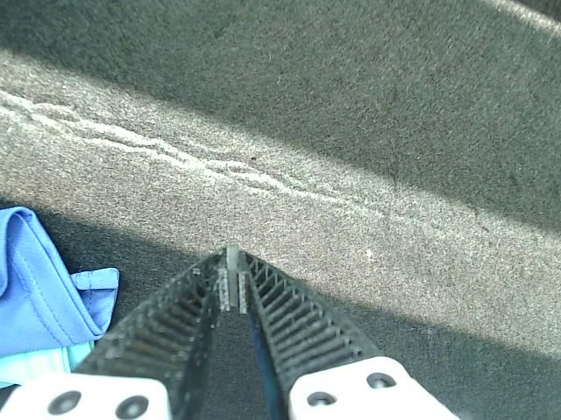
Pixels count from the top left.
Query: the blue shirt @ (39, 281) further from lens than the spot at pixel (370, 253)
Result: No.
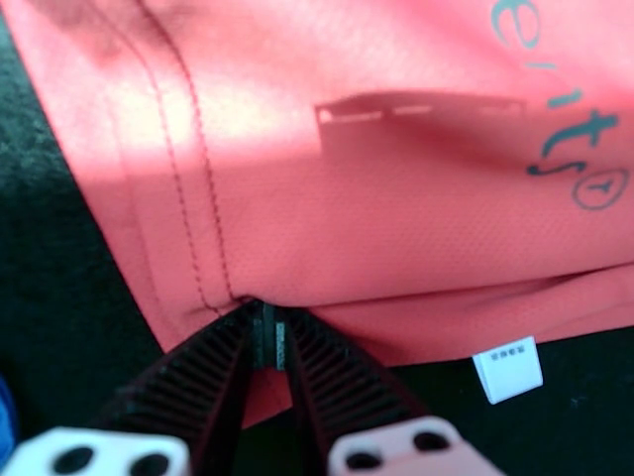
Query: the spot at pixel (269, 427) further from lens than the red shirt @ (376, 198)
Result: Yes.
